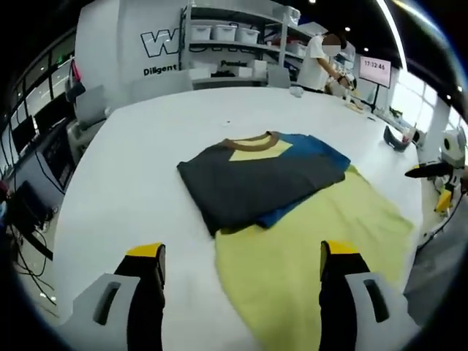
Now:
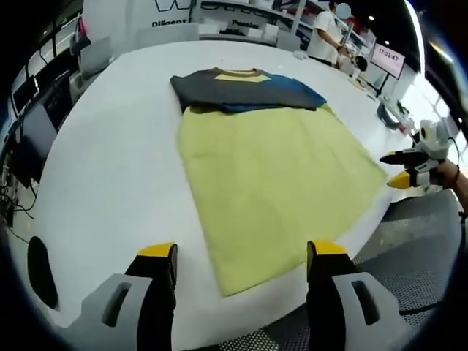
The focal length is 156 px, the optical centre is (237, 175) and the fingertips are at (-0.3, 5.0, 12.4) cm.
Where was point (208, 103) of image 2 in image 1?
[238, 220]
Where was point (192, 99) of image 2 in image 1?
[217, 213]
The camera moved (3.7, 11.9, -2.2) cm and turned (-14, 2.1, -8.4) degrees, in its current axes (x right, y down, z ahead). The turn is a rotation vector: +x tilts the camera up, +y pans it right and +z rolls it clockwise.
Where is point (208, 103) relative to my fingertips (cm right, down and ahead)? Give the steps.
Same point in image 1: (238, 220)
Lens distortion: too large to triangulate
Depth by eye ≈ 22.0 cm
Right of the camera ≈ -4.6 cm
Down from the camera ≈ -11.2 cm
From the fingertips = (right, down, depth) − fingertips = (-4.6, -11.2, 22.0) − (-0.3, 5.0, 12.4) = (-4.3, -16.2, 9.6) cm
Between the fingers? no
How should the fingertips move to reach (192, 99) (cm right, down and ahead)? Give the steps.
Same point in image 1: (217, 213)
Lens distortion: too large to triangulate
Depth by eye ≈ 22.6 cm
Right of the camera ≈ -7.4 cm
Down from the camera ≈ -12.5 cm
From the fingertips = (right, down, depth) − fingertips = (-7.4, -12.5, 22.6) − (-0.3, 5.0, 12.4) = (-7.1, -17.5, 10.2) cm
Between the fingers? no
